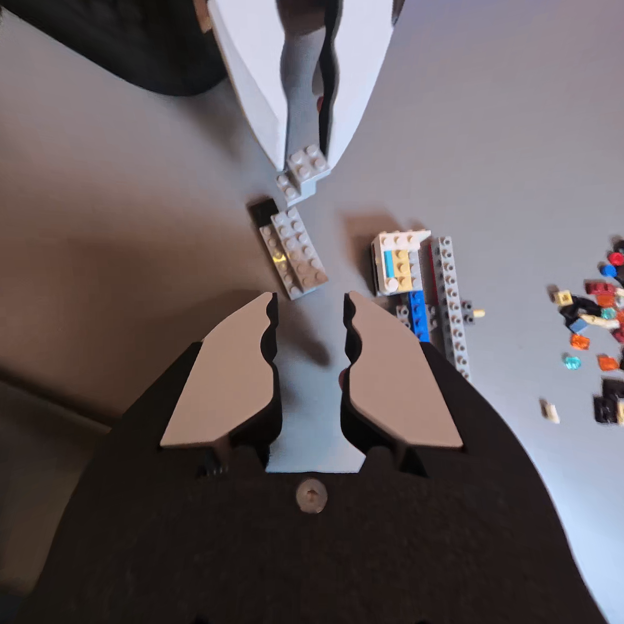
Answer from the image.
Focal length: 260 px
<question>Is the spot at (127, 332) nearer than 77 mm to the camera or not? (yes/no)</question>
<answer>no</answer>
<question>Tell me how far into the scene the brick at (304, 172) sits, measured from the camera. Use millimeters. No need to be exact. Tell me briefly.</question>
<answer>That's 120 mm.</answer>
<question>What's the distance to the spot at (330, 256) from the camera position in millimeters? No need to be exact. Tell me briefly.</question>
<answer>Approximately 168 mm.</answer>
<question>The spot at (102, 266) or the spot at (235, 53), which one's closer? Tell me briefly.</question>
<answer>The spot at (235, 53) is in front.</answer>
